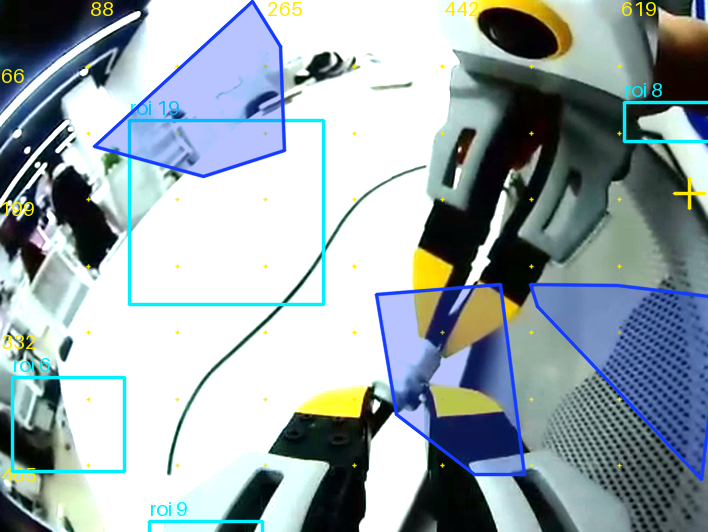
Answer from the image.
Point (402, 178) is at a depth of 523mm.
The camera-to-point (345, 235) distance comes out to 474mm.
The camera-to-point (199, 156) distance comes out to 2918mm.
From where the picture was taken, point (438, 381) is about 282mm away.
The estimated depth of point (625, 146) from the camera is 64mm.
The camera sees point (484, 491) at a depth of 43mm.
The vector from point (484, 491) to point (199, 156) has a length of 3619mm.
